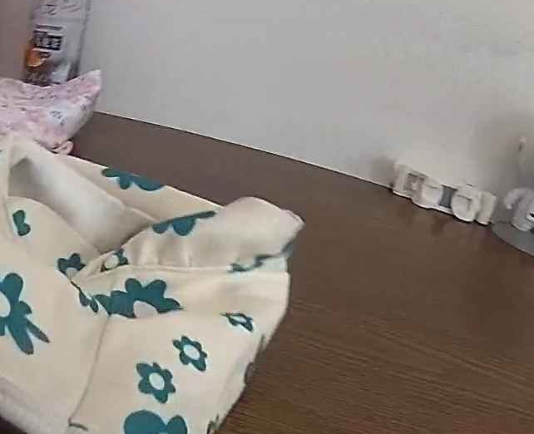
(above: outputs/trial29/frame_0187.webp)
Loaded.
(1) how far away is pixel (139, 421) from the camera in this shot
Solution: 144 millimetres
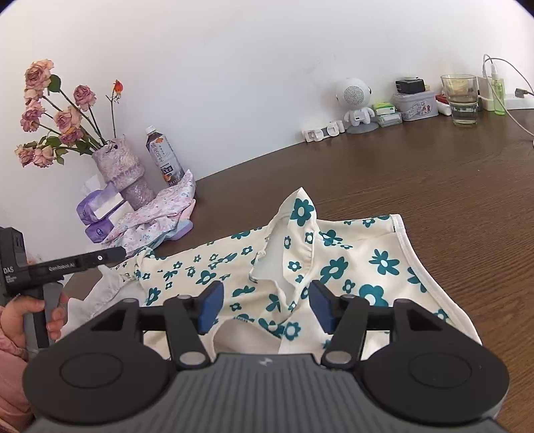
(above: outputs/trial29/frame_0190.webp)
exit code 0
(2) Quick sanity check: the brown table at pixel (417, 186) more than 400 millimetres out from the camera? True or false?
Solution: False
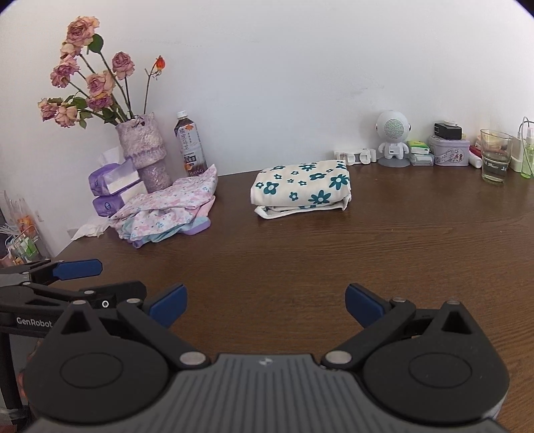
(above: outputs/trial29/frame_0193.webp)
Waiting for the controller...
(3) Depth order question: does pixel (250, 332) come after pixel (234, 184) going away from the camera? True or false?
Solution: False
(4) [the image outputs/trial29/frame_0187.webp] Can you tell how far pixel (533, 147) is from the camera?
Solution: 563 millimetres
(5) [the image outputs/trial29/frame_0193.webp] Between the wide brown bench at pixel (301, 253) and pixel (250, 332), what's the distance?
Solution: 132 millimetres
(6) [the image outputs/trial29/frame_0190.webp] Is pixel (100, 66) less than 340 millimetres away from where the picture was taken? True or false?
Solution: False
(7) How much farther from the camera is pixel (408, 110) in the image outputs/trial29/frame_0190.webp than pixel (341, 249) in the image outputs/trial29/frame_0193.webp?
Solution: 167 millimetres
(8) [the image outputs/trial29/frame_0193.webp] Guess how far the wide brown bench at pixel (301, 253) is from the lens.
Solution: 327 millimetres
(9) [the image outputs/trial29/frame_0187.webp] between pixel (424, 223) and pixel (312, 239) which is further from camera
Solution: Pixel (424, 223)
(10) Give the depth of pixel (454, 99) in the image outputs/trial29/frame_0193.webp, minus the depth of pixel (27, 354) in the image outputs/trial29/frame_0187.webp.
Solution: 318 millimetres
